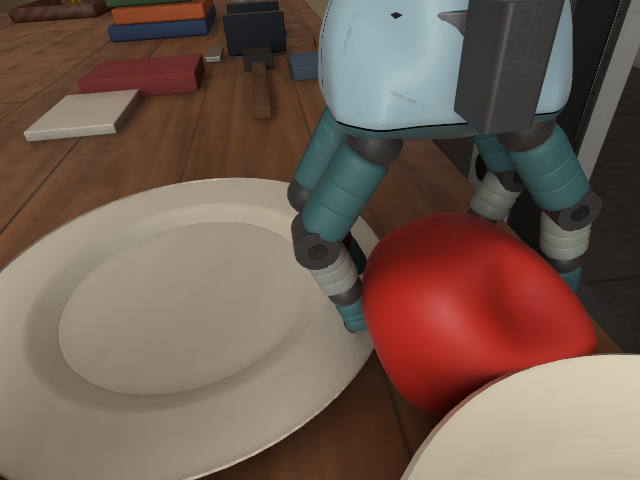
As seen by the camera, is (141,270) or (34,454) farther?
(141,270)

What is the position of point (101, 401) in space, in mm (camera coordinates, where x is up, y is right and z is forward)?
(-72, -98, 186)

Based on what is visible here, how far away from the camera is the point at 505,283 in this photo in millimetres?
155

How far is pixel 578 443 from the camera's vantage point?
15.0 centimetres

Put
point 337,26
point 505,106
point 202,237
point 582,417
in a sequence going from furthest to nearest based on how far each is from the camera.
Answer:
point 202,237, point 582,417, point 337,26, point 505,106

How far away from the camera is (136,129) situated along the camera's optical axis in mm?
492

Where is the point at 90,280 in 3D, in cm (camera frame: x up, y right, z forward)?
(-2.6, -14.6, 26.4)

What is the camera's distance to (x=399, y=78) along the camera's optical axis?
0.120m

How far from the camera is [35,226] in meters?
0.329

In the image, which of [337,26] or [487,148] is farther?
[487,148]

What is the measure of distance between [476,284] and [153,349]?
16.4 cm

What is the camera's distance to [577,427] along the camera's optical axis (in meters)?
0.150

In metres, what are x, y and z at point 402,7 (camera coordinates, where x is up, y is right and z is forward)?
(0.064, 0.023, 0.115)

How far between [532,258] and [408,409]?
0.086 meters

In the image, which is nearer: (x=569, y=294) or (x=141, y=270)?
(x=569, y=294)

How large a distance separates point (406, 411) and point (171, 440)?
0.101m

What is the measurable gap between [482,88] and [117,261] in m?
0.253

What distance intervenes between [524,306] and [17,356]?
9.20 inches

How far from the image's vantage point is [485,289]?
14.5 cm

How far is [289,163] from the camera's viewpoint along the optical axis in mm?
398

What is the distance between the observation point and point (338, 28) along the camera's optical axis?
12.6 centimetres

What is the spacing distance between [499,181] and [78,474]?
0.215m

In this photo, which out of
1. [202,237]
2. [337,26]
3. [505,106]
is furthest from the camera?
[202,237]
